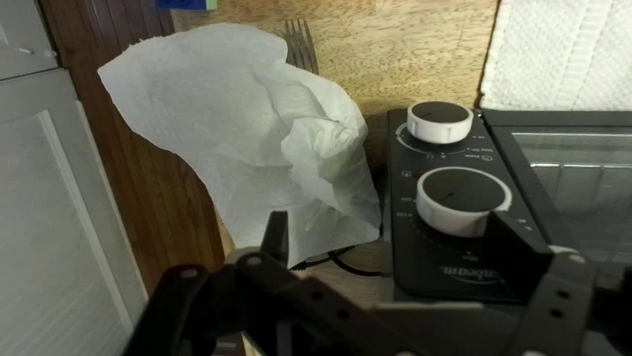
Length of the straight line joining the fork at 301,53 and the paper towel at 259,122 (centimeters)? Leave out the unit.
6.9
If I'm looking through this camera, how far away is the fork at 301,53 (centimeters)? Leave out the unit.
30.9
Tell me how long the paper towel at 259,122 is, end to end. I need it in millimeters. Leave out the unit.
240
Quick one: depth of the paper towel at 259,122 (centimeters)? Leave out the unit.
31.2
